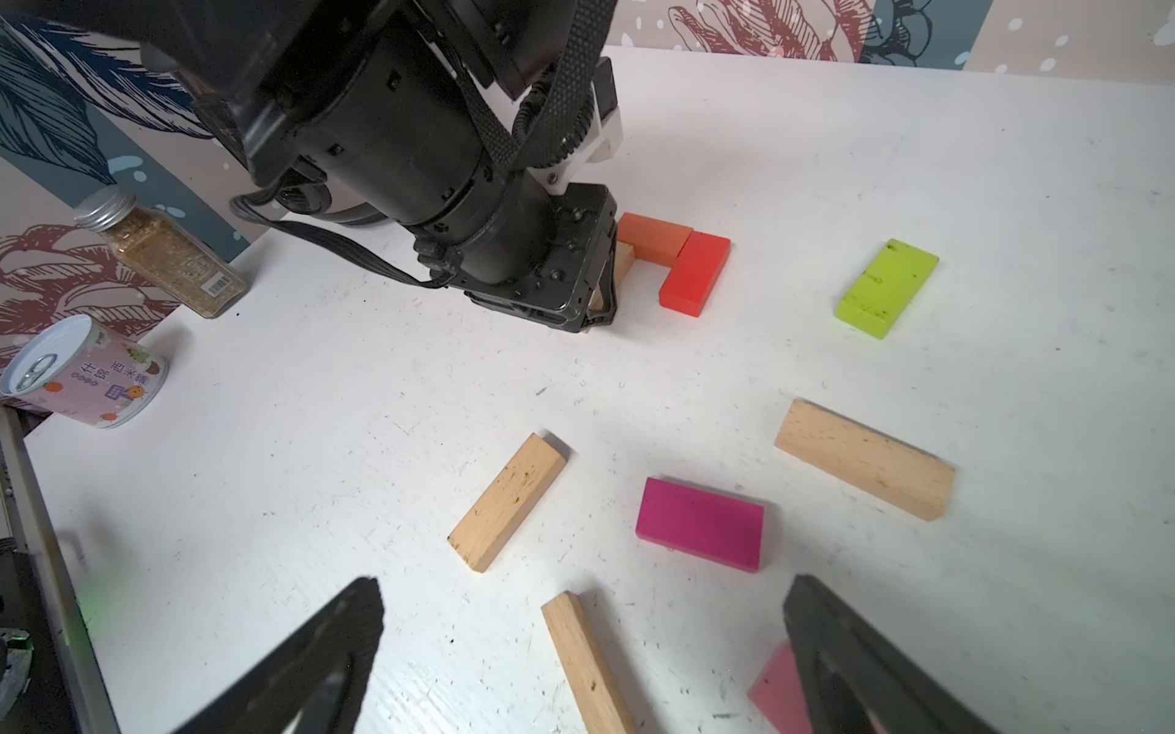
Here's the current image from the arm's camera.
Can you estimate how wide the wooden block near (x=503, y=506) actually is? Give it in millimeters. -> roughly 27 millimeters
